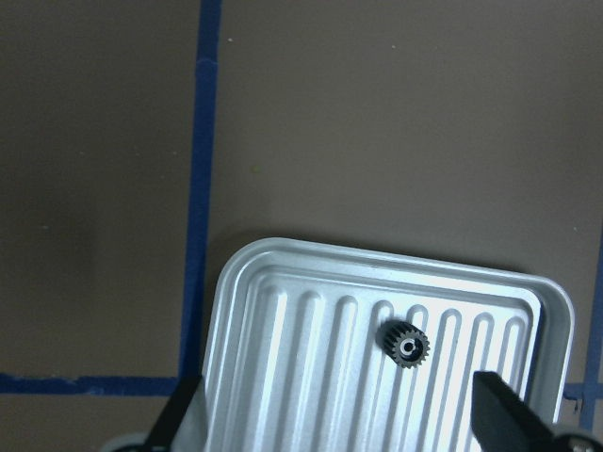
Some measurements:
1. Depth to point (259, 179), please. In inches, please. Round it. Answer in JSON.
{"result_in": 9}
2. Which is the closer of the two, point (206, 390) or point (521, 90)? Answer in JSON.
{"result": "point (206, 390)"}
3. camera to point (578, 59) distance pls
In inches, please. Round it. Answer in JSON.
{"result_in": 10}
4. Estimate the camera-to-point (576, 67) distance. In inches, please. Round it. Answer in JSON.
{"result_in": 10}
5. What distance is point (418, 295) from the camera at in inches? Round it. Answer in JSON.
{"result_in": 9}
